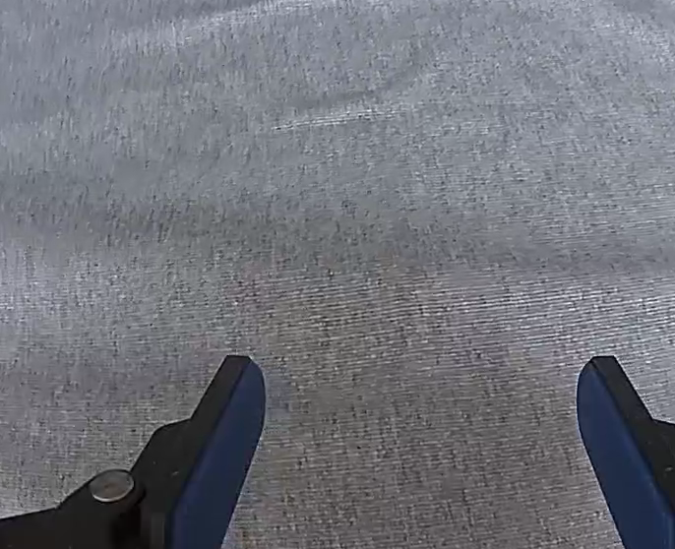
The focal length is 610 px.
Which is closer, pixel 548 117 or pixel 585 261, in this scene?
pixel 585 261

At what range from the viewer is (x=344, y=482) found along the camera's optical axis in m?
0.174

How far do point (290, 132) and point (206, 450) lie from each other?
16.2cm

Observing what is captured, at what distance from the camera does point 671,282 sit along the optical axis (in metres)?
0.191

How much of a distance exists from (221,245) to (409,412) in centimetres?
8.7

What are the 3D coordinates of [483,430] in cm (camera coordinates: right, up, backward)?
(4.4, -4.8, -17.8)

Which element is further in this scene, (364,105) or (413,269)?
(364,105)

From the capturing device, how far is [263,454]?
0.179 meters

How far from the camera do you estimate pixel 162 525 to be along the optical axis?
7.5 centimetres

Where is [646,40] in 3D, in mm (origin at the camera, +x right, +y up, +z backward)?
(142, 107, -238)

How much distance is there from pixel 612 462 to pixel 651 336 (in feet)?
0.364

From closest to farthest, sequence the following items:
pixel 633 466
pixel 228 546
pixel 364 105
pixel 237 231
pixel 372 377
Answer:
1. pixel 633 466
2. pixel 228 546
3. pixel 372 377
4. pixel 237 231
5. pixel 364 105

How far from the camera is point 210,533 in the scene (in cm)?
8.6

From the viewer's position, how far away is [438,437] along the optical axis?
17.8 cm

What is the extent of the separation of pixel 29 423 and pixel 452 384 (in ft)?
0.471

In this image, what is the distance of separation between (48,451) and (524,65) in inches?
9.33

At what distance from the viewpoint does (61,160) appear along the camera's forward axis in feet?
0.773

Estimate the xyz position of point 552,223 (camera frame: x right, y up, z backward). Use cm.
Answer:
(7.6, 1.7, -20.5)

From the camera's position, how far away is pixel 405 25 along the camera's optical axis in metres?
0.250

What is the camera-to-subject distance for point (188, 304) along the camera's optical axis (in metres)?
0.203

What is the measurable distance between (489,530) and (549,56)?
0.192m

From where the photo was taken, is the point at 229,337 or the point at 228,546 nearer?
the point at 228,546

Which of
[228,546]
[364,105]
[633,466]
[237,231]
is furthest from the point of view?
[364,105]
